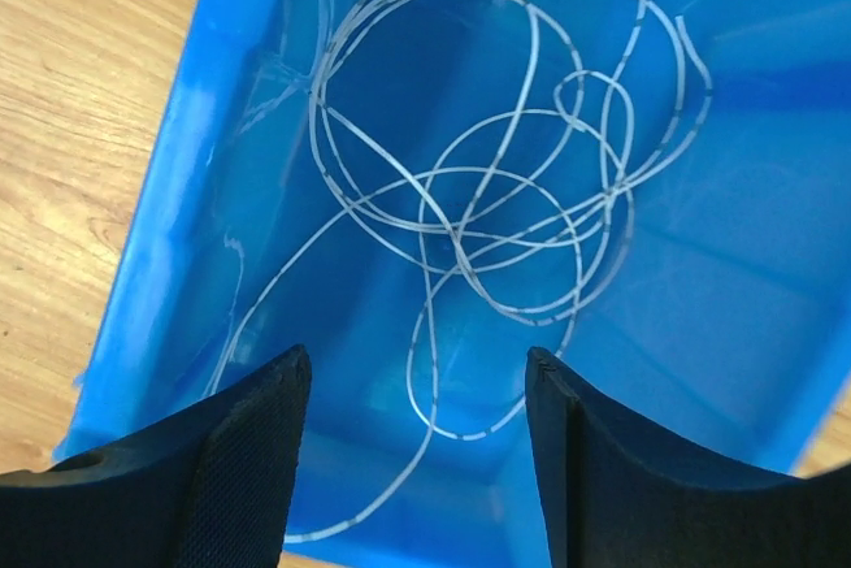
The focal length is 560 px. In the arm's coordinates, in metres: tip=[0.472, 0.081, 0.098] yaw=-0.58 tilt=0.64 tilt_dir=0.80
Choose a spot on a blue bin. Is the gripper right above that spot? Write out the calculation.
Blue bin: at (806, 173)
Where the gripper would land: (401, 290)
Offset right in the picture ≈ 0.101 m
Offset up in the picture ≈ 0.048 m
Picture right, in the arm's axes = (cos(yaw), sin(yaw)) = (cos(-0.58), sin(-0.58)) = (0.836, -0.548)
Picture up, in the arm's axes = (-sin(yaw), cos(yaw)) = (0.548, 0.836)
Move = offset right × picture right + offset up × picture up = 0.101 × (0.836, -0.548) + 0.048 × (0.548, 0.836) = (0.111, -0.015) m
Goal = tip + move = (0.472, 0.081) + (0.111, -0.015) = (0.583, 0.066) m
Distance to move = √(0.111² + (-0.015)²) = 0.112 m
Lined up (within 0.02 m)? 0.112 ≥ 0.02, so no
